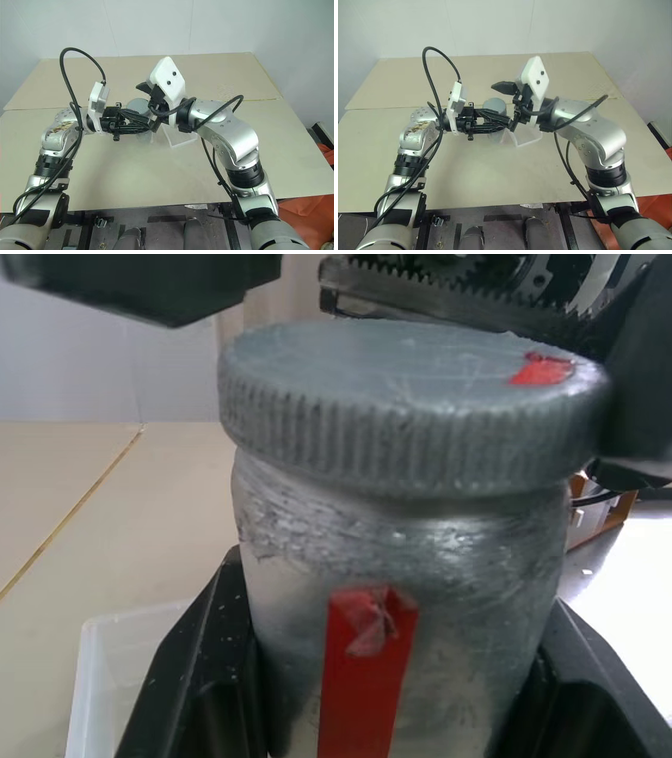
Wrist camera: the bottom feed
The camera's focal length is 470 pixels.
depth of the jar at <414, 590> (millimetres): 54
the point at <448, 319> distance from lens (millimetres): 97
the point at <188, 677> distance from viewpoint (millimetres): 58
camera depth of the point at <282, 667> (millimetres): 63
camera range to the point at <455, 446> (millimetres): 51
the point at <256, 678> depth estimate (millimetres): 64
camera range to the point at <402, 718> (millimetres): 60
